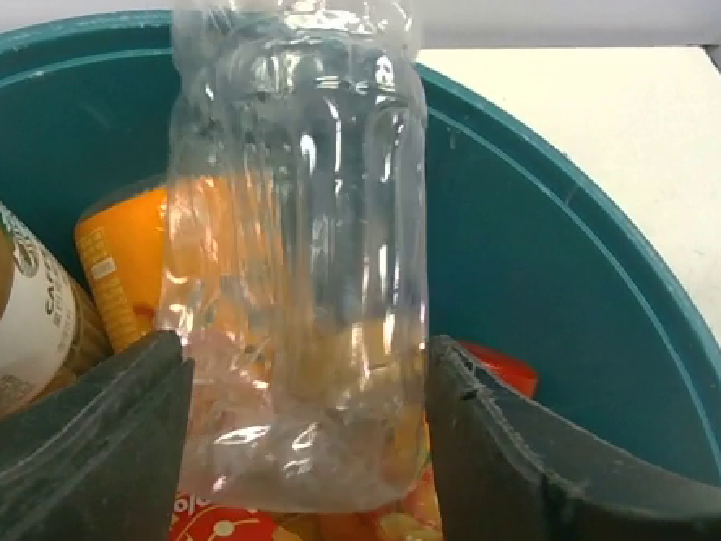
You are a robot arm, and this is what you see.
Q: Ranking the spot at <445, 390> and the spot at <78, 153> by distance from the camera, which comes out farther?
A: spot at <78, 153>
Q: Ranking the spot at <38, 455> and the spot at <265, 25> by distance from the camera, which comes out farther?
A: spot at <265, 25>
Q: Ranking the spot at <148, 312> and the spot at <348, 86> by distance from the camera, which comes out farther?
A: spot at <148, 312>
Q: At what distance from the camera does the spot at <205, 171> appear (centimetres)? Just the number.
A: 15.4
